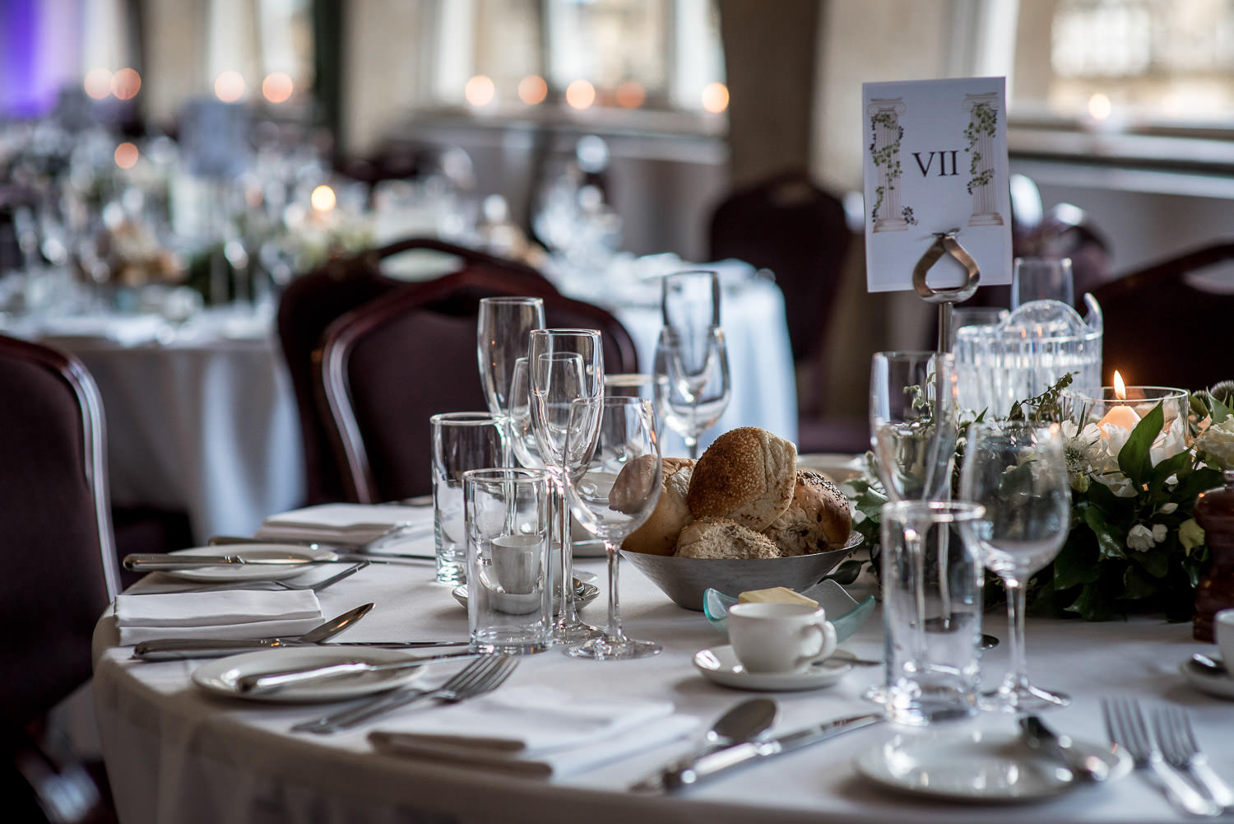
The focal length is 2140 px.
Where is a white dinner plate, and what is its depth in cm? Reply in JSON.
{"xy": [977, 766], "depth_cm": 124.7}
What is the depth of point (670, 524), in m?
1.600
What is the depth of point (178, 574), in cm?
170.1
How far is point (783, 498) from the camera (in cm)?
158.2
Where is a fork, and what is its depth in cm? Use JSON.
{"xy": [395, 700], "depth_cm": 136.7}
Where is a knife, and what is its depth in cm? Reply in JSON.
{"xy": [337, 672], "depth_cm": 140.3}
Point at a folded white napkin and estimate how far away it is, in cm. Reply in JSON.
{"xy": [535, 732], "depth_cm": 129.3}
